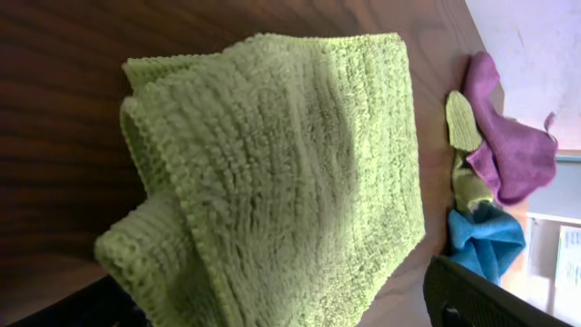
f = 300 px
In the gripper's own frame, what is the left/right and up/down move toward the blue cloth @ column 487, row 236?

263 millimetres right / 191 millimetres down

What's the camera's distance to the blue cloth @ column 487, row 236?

396 millimetres

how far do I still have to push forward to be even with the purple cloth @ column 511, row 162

245 millimetres

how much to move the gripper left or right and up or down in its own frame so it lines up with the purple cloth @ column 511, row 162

262 millimetres right / 80 millimetres down

